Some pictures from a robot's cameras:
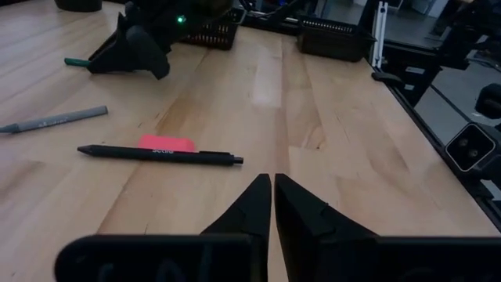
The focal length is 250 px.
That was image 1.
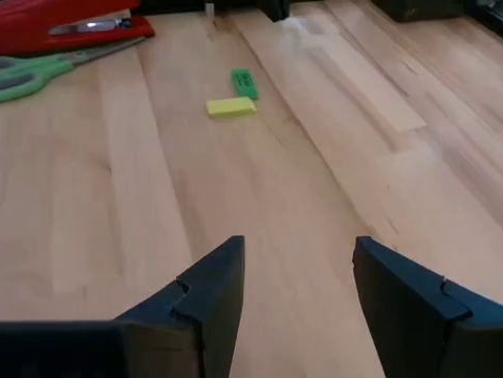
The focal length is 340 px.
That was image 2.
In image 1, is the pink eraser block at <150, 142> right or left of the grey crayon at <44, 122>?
Right.
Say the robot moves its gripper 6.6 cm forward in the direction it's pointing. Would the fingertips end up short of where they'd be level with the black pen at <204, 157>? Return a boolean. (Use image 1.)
True
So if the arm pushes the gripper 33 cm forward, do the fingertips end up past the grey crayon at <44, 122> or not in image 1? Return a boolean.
True
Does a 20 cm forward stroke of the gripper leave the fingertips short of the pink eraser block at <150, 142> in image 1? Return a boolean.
False
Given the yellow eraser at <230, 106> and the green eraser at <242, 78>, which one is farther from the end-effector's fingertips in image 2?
The green eraser.
